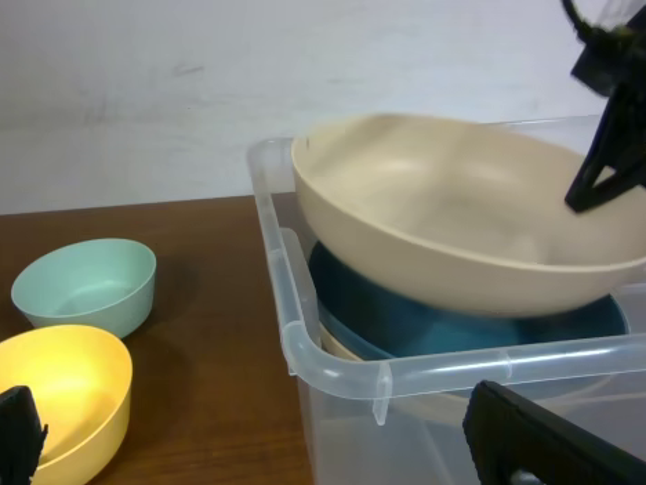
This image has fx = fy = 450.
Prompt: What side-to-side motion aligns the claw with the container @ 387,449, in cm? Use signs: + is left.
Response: -7

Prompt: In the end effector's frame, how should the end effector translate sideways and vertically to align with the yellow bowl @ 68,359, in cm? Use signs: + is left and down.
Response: 13, 14

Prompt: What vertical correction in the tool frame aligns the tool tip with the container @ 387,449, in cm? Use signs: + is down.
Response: 13

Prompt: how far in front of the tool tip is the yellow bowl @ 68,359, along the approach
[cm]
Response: 18

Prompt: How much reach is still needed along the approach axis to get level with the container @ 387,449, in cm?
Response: 9

